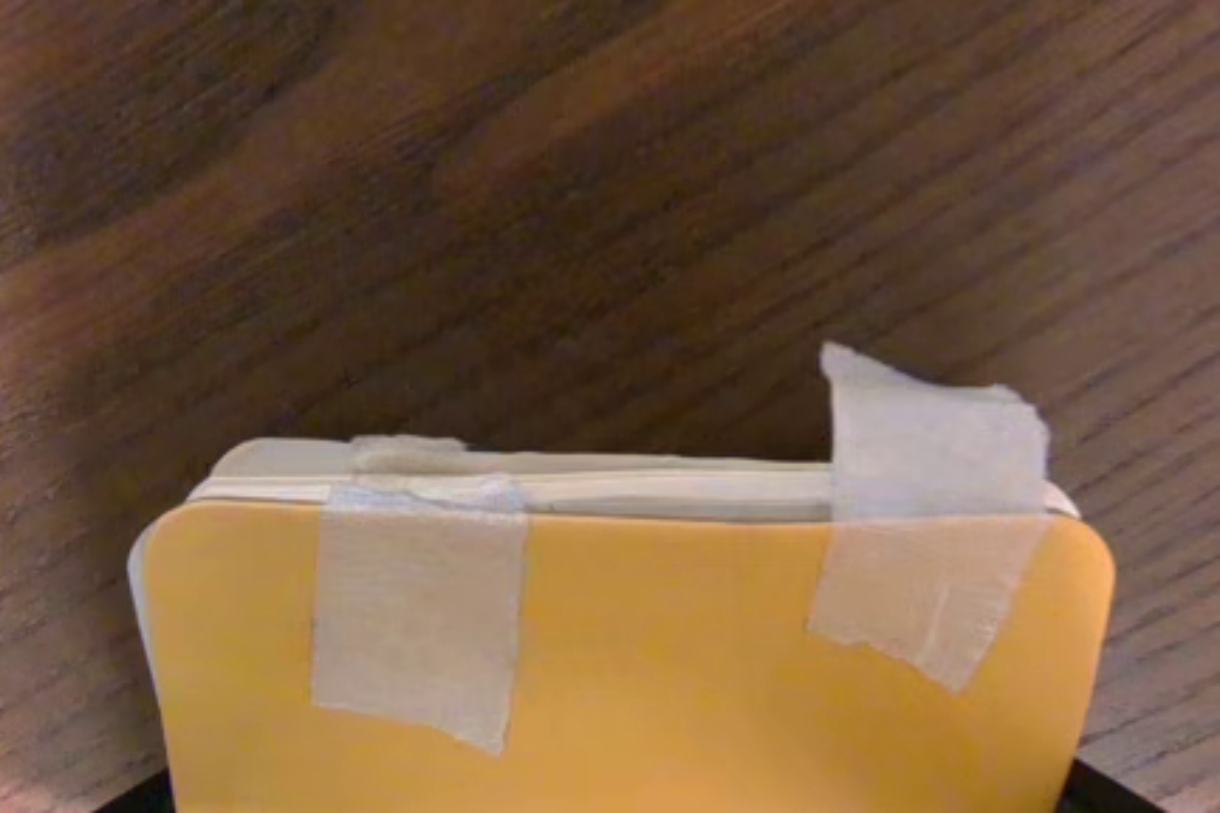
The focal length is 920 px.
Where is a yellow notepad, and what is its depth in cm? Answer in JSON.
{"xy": [636, 774], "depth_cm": 7.6}
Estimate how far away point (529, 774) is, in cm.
7.7
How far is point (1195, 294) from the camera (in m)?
0.086
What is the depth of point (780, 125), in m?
0.082
